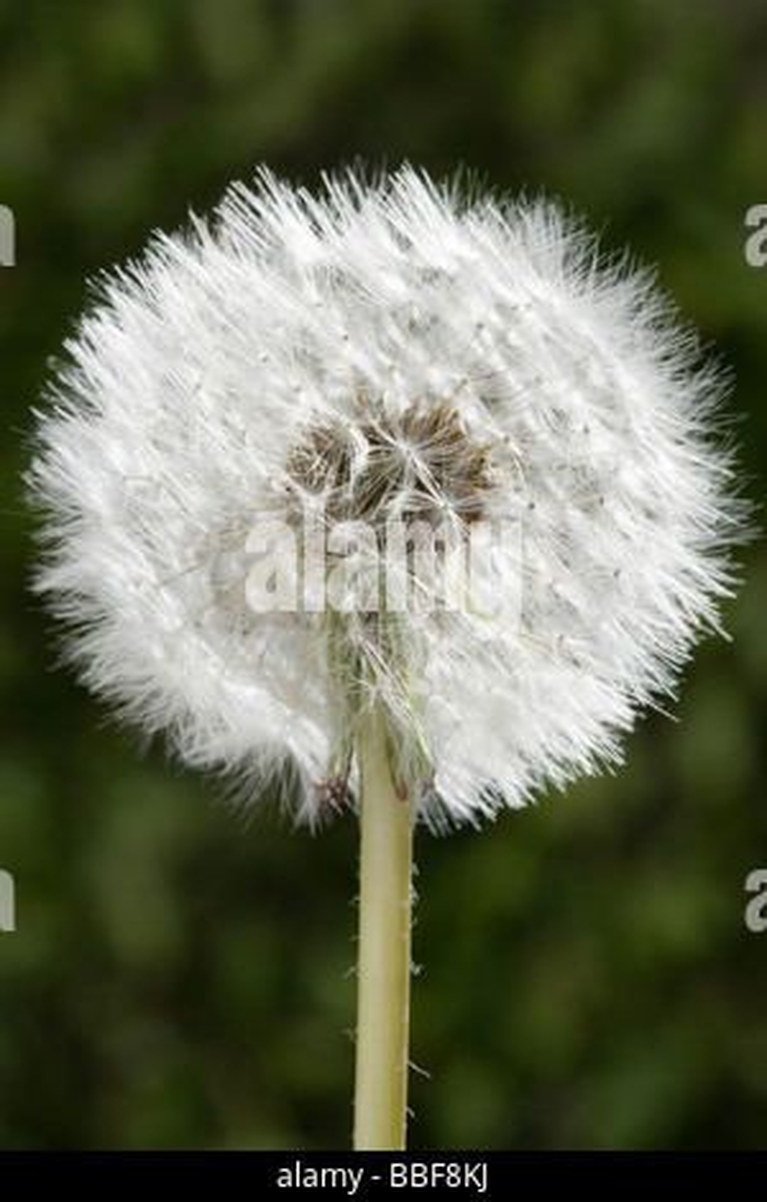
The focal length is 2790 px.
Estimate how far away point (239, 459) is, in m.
0.20
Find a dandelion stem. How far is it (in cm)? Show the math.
Position in the image: (382, 952)
Endpoints: (371, 717), (382, 1147)
Size in the image = sqrt((382 - 371)^2 + (1147 - 717)^2) = 430 px
Real size ≈ 2.8 cm
Distance from the camera = focal length * real size / size in the image = 2790 * 2.8 / 430 = 18.2 cm
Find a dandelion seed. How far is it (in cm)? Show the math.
Position in the image: (384, 438)
Endpoints: (39, 446), (737, 538)
Size in the image = sqrt((737 - 39)^2 + (538 - 446)^2) = 704 px
Real size ≈ 5.1 cm
Distance from the camera = focal length * real size / size in the image = 2790 * 5.1 / 704 = 20.2 cm
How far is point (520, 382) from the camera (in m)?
0.20
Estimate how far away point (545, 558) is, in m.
0.20
